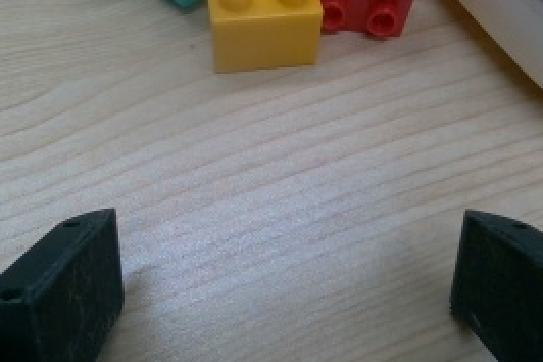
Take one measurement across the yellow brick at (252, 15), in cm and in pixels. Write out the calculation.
Actual size ≈ 3.1 cm
Edges: (211, 19), (320, 9)
Size in the image = √((320 − 211)² + (19 − 9)²) = 109 px
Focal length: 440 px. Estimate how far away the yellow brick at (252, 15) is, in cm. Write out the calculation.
Depth = focal length × actual size / size in the image = 440 × 3.1 / 109 = 12.5 cm
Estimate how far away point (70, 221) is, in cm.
8.2
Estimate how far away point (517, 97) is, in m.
0.133
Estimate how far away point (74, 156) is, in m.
0.122
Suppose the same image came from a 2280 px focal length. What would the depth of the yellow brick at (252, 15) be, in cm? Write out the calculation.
Depth = focal length × actual size / size in the image = 2280 × 3.1 / 109 = 64.8 cm
